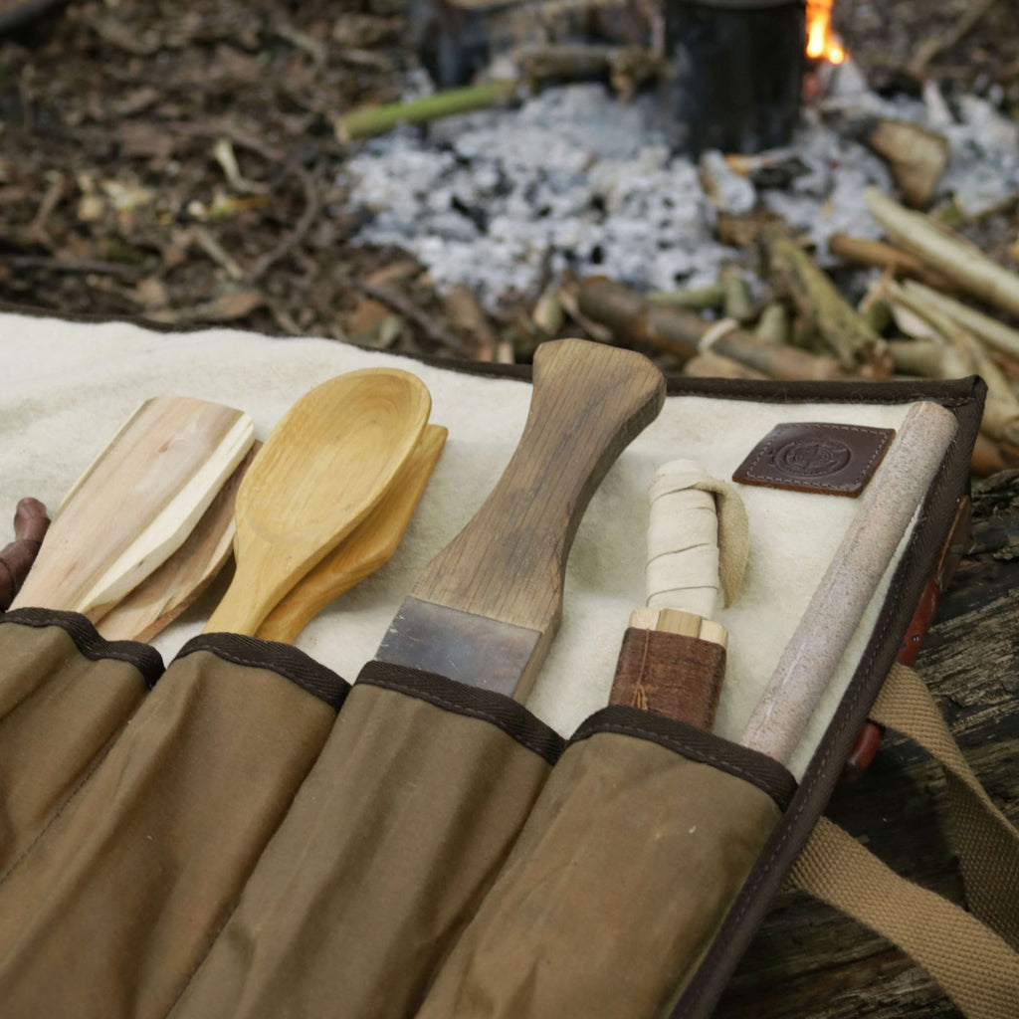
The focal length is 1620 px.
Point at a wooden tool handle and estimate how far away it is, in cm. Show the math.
Position in the image: (850, 583)
Edges: (761, 751), (938, 409)
Apparent size = sqrt((938 - 761)^2 + (751 - 409)^2) = 385 px
Physical size ≈ 16.4 cm
Depth = focal length * physical size / apparent size = 1620 * 16.4 / 385 = 69.0 cm
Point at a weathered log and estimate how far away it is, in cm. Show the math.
Position in the image: (694, 333)
Edges: (578, 299), (845, 376)
Apparent size = sqrt((845 - 578)^2 + (376 - 299)^2) = 278 px
Physical size ≈ 20.3 cm
Depth = focal length * physical size / apparent size = 1620 * 20.3 / 278 = 118.3 cm
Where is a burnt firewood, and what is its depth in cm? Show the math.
Position in the image: (823, 305)
Edges: (761, 231), (885, 377)
Apparent size = sqrt((885 - 761)^2 + (377 - 231)^2) = 192 px
Physical size ≈ 14.1 cm
Depth = focal length * physical size / apparent size = 1620 * 14.1 / 192 = 119.0 cm
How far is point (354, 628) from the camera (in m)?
0.747
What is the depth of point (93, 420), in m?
0.848
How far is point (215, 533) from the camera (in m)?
0.779
